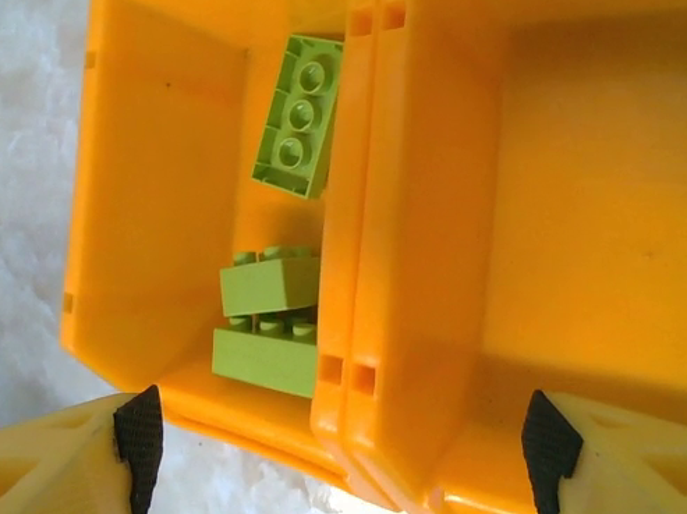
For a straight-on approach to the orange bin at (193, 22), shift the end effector 58 millimetres left and 46 millimetres up.
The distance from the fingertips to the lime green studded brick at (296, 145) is 149 millimetres.
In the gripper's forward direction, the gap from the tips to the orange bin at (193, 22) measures 162 millimetres.
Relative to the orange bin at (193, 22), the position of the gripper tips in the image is lower.
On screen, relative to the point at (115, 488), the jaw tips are higher.
